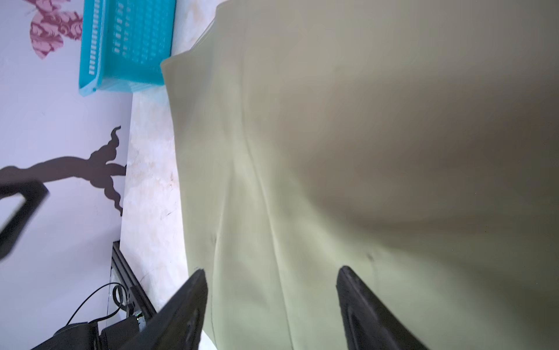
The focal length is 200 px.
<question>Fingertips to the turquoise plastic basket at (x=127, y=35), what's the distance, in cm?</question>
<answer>My estimate: 40.3 cm.</answer>
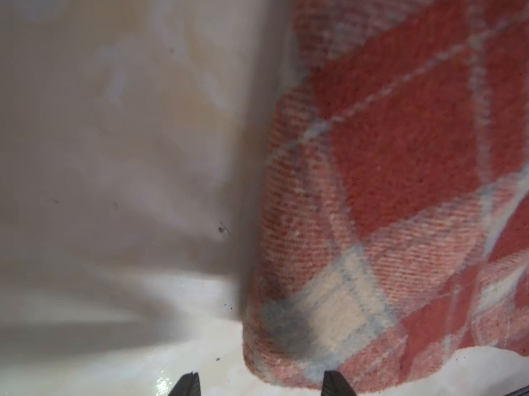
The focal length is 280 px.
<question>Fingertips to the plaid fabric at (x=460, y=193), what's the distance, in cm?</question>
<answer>My estimate: 8.7 cm.</answer>
